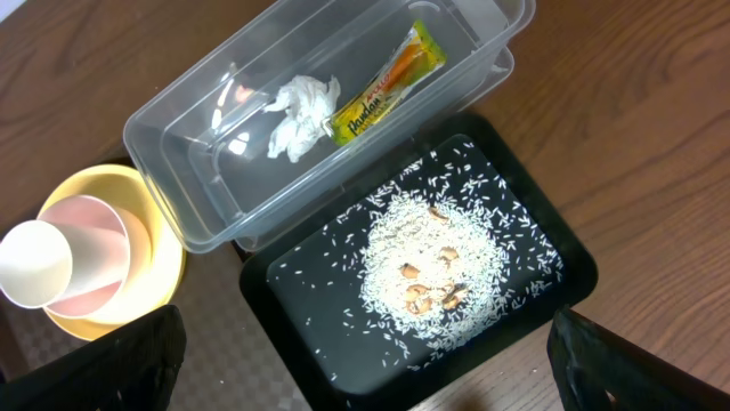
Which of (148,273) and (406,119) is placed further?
(148,273)

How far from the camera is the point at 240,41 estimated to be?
29.4 centimetres

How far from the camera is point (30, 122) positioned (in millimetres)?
441

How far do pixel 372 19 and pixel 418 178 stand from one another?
167 mm

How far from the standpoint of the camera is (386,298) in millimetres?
355

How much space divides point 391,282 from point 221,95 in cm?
23.6

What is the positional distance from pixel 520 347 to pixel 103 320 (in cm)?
42.4

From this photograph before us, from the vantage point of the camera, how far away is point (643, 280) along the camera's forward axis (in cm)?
32.2

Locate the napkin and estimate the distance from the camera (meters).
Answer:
[300,112], 0.350 meters

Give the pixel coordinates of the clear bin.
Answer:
(217, 210)

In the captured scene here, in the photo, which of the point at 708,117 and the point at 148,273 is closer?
the point at 708,117

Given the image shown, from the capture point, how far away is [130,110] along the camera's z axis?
0.419 meters

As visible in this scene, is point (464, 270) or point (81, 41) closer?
point (464, 270)

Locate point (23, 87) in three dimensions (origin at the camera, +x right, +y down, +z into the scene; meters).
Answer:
(-0.411, -0.142, 0.446)

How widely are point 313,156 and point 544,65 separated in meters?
0.239

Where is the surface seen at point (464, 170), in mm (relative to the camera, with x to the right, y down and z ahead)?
(98, -32, 352)

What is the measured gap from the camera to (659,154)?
32.7 cm

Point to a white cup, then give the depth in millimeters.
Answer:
[32, 265], 337 millimeters

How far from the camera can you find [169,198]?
0.986 ft

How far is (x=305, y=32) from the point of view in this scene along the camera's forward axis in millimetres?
338
